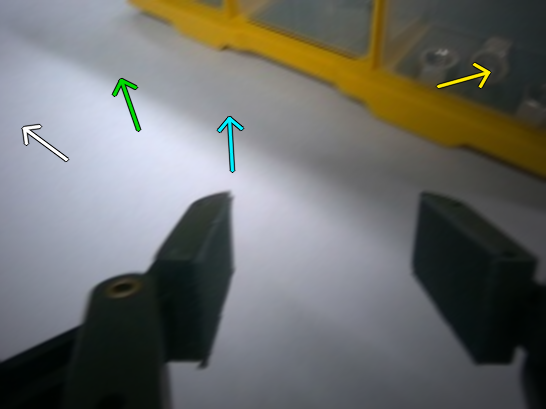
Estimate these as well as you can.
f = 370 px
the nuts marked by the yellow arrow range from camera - 170 mm
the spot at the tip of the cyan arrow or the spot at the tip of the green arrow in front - the spot at the tip of the cyan arrow
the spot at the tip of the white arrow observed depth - 266 mm
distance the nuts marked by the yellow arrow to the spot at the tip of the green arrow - 247 mm
